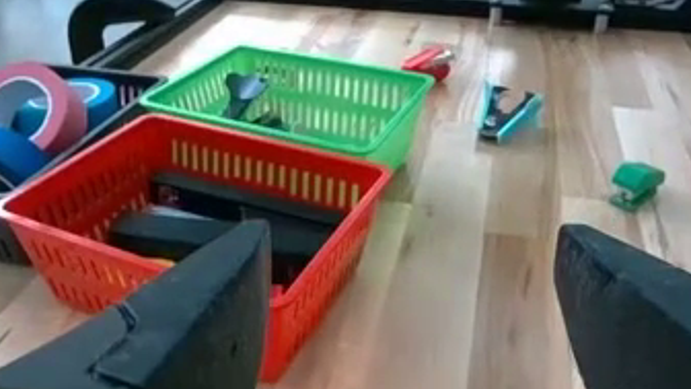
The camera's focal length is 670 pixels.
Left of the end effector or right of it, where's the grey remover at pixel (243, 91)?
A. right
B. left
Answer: B.
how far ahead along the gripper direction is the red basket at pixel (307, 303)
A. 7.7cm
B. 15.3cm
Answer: B.
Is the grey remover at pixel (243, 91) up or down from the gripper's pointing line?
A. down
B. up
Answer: A.
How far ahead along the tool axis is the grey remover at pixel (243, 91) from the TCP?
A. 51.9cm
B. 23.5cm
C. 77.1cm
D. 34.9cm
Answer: D.
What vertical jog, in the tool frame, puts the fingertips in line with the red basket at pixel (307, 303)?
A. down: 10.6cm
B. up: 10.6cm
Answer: A.
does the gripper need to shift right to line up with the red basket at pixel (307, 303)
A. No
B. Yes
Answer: A.
